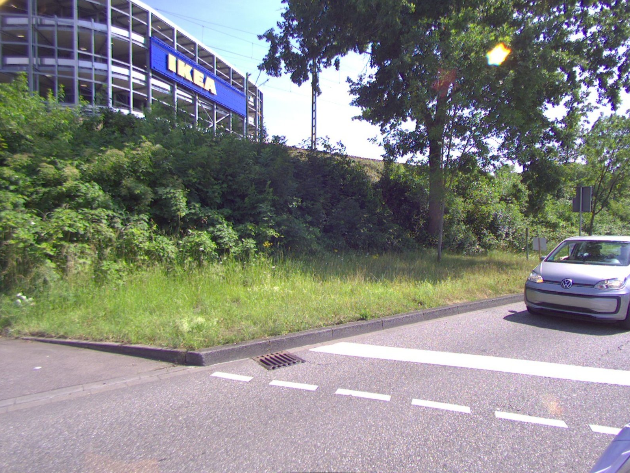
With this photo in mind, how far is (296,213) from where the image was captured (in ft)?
42.8

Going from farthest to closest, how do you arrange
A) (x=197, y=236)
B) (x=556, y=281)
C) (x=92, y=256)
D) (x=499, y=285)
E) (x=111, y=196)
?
(x=111, y=196)
(x=499, y=285)
(x=197, y=236)
(x=92, y=256)
(x=556, y=281)

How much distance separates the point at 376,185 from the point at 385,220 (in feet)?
20.9

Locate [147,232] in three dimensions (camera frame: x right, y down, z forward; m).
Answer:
(-4.09, -0.09, 9.64)

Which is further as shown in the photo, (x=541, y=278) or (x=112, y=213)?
(x=112, y=213)

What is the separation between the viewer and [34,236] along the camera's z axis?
740 centimetres

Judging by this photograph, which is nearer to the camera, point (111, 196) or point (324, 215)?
point (111, 196)

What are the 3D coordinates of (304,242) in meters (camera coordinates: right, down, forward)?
(-0.30, 0.16, 11.46)

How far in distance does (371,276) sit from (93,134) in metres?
9.41

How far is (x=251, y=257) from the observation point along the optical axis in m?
9.49

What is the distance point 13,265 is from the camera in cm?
653

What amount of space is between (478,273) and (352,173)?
973 cm

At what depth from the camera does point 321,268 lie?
10.3 meters

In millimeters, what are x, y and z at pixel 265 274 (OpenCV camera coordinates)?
(-1147, 848, 9098)

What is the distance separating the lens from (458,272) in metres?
11.3

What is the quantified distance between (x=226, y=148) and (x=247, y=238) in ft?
11.2

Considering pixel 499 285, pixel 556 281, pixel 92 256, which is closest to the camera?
pixel 556 281

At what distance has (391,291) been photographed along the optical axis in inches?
313

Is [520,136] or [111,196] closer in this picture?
[111,196]

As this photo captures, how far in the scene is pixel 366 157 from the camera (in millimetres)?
30744

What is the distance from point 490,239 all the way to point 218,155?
50.9ft

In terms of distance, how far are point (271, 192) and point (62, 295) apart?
21.1 feet

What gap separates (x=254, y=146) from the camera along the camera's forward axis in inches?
556
